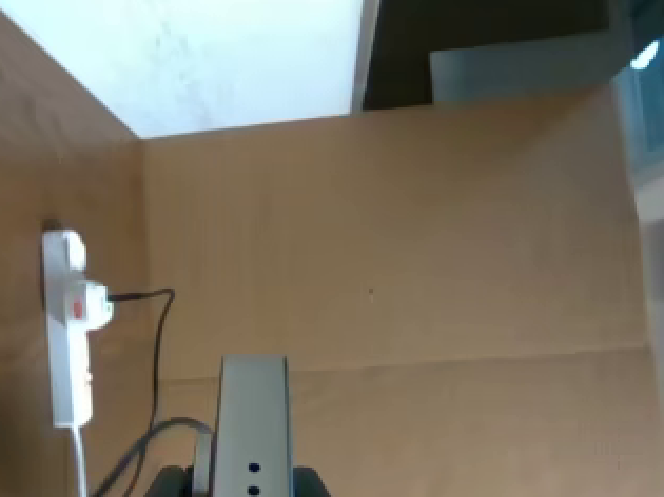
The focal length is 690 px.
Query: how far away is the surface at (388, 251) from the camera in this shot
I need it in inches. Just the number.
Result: 43.1
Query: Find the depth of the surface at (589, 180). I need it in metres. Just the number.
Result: 1.096
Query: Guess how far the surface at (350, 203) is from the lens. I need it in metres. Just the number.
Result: 1.108
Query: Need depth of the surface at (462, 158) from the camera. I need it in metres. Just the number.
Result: 1.109
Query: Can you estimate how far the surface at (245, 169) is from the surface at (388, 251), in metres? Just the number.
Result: 0.268
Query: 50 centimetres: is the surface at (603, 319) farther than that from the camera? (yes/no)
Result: yes
